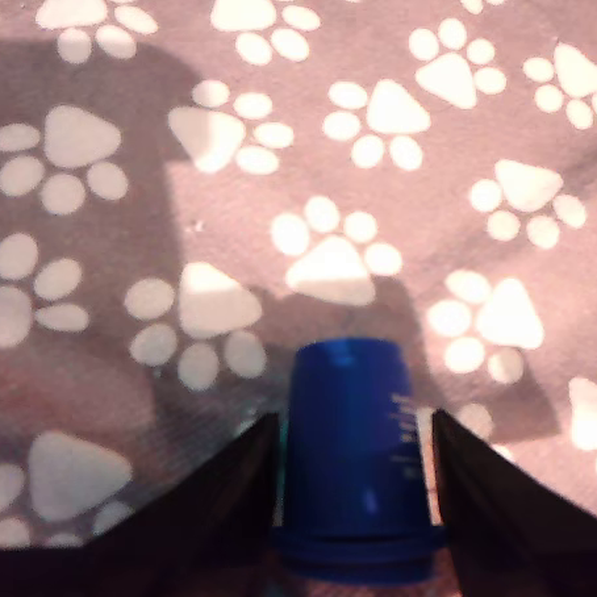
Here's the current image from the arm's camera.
The camera depth at the blue capsule @ (353, 453) is 11 centimeters.
To grasp the blue capsule @ (353, 453), the gripper must open about 3 centimeters.
